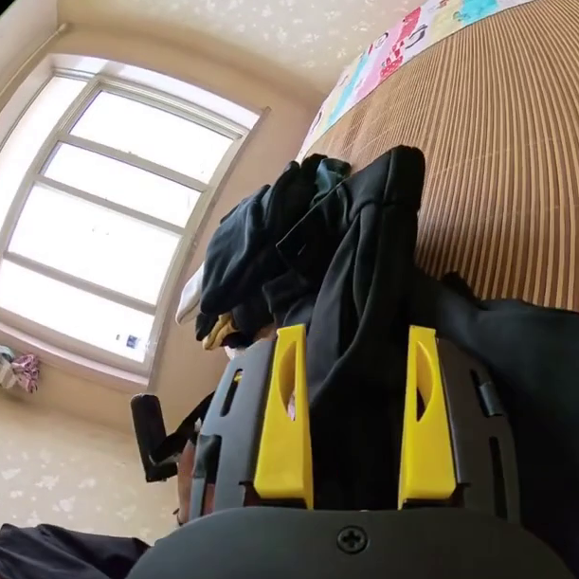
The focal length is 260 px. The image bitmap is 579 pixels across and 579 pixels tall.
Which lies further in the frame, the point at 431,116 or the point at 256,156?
the point at 256,156

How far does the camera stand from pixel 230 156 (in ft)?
5.424

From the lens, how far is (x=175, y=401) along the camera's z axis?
154.6cm

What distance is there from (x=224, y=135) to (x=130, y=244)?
0.985m

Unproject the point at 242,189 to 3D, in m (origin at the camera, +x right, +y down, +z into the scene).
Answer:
(-0.311, -0.627, 1.632)

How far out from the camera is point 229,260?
0.530 metres

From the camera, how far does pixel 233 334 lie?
0.683 metres

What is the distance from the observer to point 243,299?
1.693 ft

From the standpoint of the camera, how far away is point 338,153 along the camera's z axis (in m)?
0.678

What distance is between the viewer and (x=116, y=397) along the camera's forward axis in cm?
140.8

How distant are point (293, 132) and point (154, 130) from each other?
0.999m

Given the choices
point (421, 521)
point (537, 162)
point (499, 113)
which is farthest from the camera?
point (499, 113)

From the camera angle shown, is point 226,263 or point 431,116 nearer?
point 431,116

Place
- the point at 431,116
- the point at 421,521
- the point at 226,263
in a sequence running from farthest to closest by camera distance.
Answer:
the point at 226,263
the point at 431,116
the point at 421,521

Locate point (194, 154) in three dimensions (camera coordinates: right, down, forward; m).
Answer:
(-0.702, -0.955, 1.762)

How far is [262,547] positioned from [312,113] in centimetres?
214.0

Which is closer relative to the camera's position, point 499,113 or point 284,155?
point 499,113

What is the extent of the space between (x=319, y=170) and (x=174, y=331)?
135.3 centimetres

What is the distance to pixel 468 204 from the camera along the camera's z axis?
0.218 metres

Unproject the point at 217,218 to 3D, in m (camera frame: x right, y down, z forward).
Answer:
(-0.448, -0.436, 1.610)

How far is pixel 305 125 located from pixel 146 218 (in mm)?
1212

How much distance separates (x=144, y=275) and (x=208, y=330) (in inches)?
46.60

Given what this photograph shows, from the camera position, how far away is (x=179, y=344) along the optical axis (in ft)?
5.120
